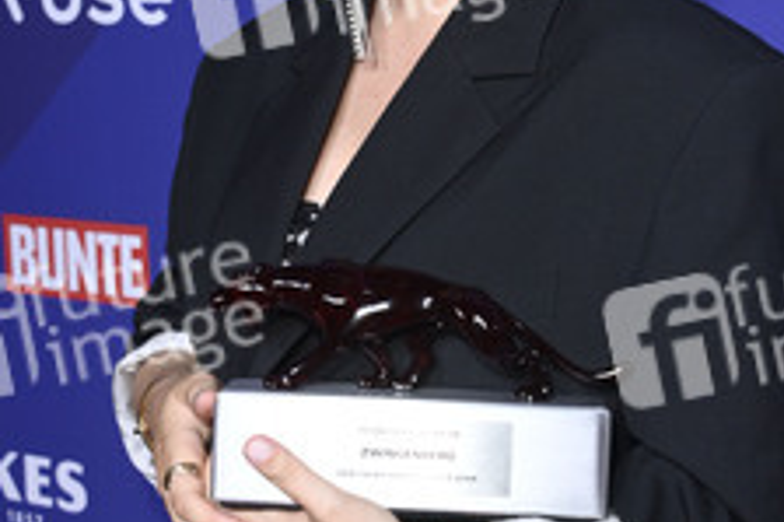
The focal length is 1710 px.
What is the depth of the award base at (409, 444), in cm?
90.7
